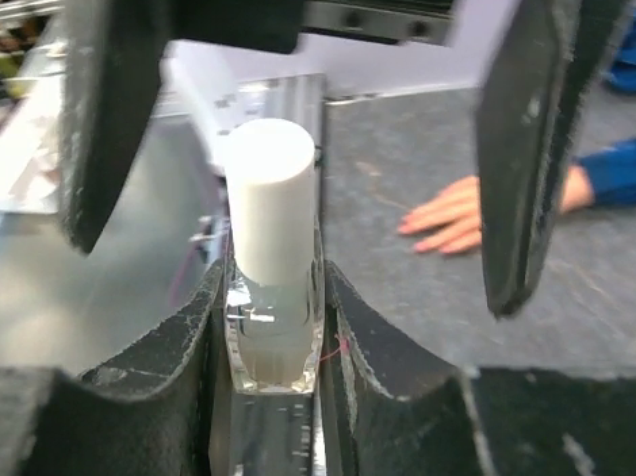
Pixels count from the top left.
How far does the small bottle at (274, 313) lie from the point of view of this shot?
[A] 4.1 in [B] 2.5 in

A

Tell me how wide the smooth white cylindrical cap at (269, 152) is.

0.6 in

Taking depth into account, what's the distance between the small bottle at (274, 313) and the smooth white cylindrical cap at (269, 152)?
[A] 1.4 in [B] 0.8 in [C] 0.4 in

A

